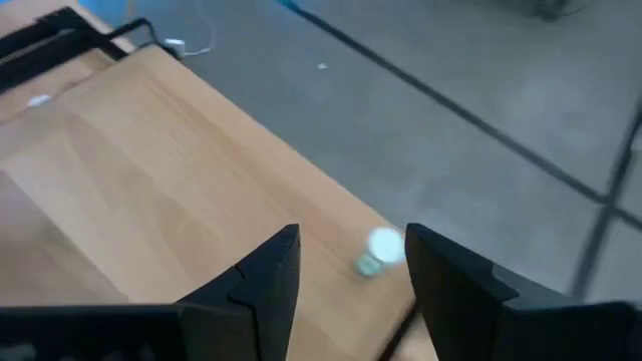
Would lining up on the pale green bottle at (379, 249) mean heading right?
Yes.
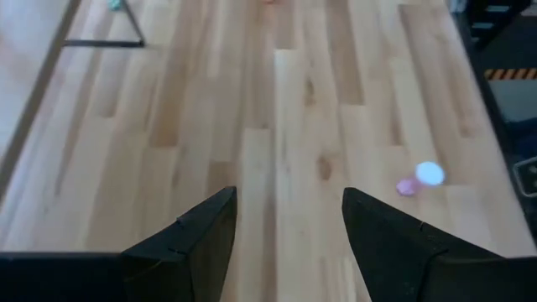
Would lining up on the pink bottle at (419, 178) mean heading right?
Yes.
